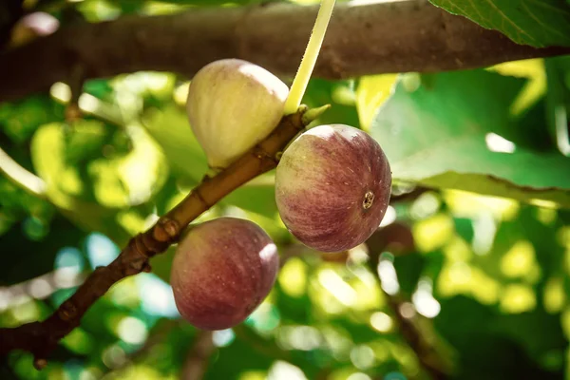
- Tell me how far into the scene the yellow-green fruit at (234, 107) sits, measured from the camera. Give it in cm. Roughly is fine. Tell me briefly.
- 36 centimeters, roughly.
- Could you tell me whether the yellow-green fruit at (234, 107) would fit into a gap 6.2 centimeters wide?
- Yes
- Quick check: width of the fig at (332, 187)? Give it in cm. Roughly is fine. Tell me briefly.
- Maybe 5 centimeters.
